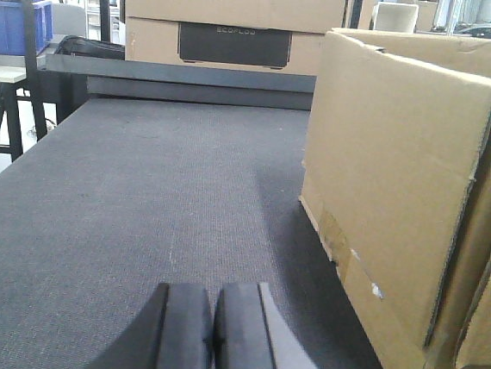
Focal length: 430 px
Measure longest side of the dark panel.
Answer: 0.259 m.
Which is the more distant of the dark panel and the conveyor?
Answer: The dark panel.
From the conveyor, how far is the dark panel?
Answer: 0.647 m.
